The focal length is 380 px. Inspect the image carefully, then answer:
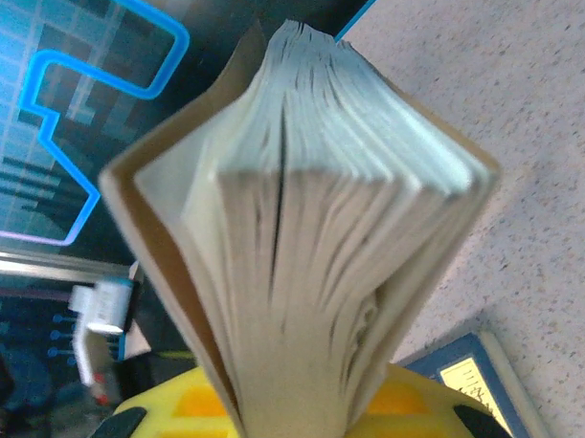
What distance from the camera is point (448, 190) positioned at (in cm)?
4.9

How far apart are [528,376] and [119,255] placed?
0.881 m

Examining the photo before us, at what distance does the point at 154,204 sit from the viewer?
5.1 cm

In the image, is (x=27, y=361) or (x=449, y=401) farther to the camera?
(x=27, y=361)

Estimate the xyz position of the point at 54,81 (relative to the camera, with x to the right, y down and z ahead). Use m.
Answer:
(-0.320, -0.184, 0.502)

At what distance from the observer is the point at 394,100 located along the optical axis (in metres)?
0.065

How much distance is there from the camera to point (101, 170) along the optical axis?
65.5 centimetres

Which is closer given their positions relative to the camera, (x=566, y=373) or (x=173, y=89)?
(x=566, y=373)

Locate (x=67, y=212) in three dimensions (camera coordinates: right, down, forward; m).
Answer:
(-0.447, -0.012, 0.738)

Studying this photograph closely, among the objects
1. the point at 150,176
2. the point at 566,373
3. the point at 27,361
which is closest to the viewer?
the point at 150,176

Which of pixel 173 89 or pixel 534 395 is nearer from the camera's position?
pixel 534 395

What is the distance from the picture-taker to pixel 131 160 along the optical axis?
0.053 meters

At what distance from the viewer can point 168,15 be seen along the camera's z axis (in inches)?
17.83

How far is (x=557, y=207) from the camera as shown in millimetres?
250

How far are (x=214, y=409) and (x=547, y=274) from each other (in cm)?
25.4

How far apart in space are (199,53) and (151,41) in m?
0.060

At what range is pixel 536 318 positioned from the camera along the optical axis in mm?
244

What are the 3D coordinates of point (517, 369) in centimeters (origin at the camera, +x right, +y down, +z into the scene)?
(15.0, 10.1, 24.5)

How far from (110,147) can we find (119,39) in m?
0.198

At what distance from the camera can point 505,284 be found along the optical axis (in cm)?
26.4

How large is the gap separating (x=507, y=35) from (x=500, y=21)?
18 mm

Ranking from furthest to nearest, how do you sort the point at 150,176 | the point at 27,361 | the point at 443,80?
the point at 27,361 → the point at 443,80 → the point at 150,176

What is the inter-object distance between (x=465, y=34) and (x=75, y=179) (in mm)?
638
